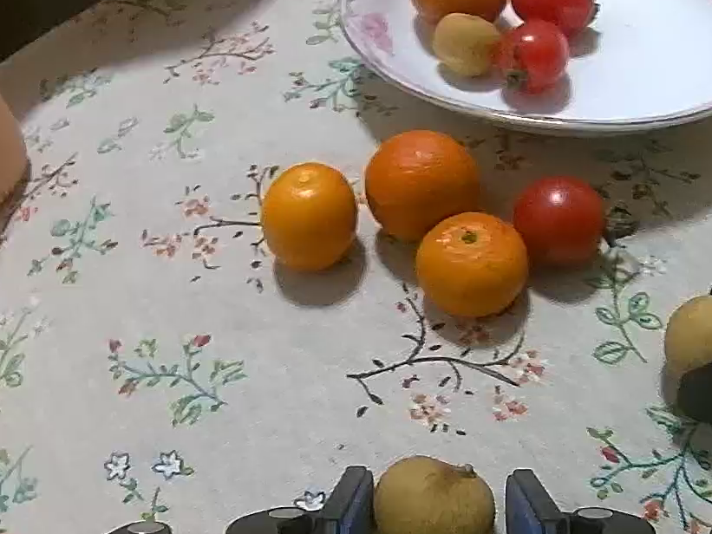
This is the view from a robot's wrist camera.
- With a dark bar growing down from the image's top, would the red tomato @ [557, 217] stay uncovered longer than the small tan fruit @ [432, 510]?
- No
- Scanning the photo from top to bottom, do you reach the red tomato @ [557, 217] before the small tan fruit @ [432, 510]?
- Yes
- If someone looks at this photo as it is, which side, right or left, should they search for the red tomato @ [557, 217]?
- Right
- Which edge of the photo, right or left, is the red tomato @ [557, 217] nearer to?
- Right
